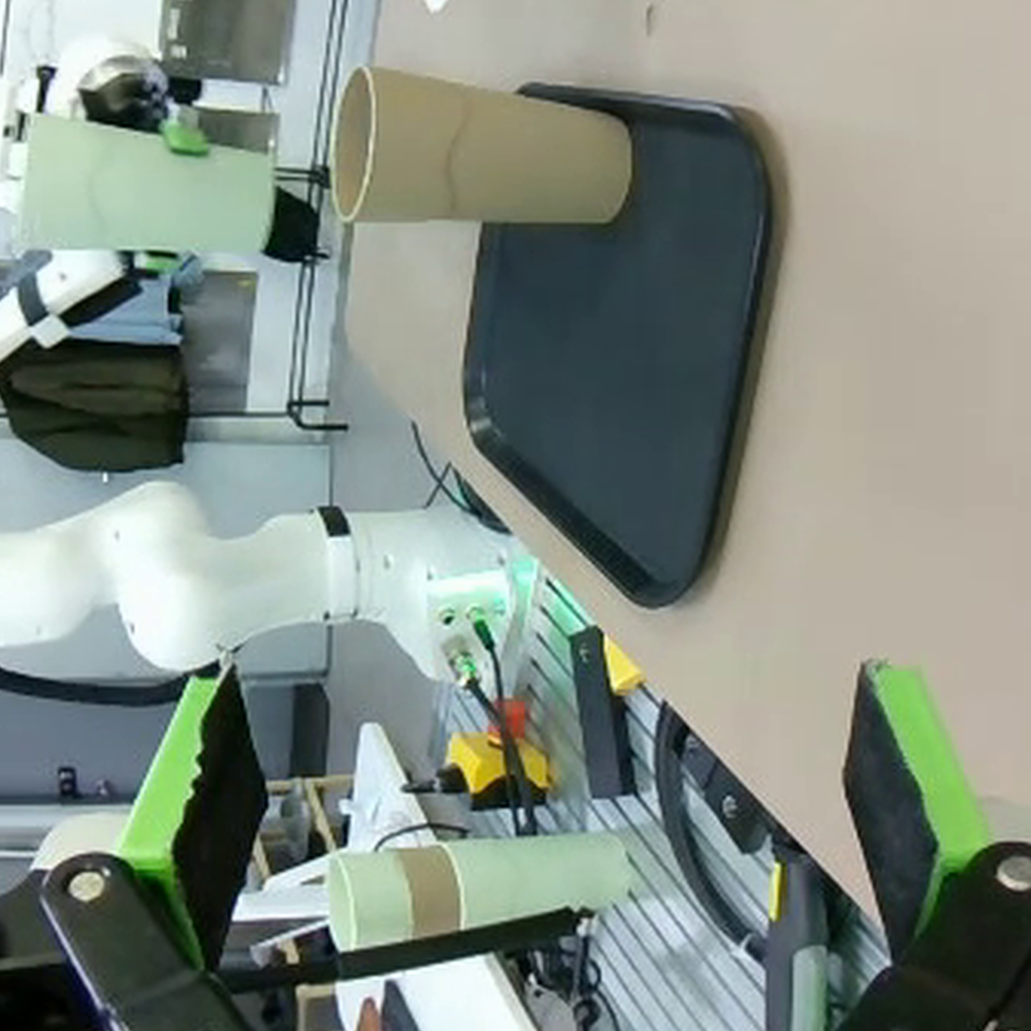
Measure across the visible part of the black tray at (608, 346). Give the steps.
Real size ≈ 26.3 cm
Edge pixels: (577, 545), (649, 99)
Size in pixels = √((649 − 577)² + (545 − 99)²) = 452 px
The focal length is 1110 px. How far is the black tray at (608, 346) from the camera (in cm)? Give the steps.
Distance from the camera = focal length × real size / size in pixels = 1110 × 26.3 / 452 = 64.6 cm
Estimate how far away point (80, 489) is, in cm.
424.9
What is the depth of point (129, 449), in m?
4.061
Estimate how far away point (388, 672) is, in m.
4.102
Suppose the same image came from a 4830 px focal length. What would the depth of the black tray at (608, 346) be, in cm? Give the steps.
Distance from the camera = focal length × real size / size in pixels = 4830 × 26.3 / 452 = 281.0 cm
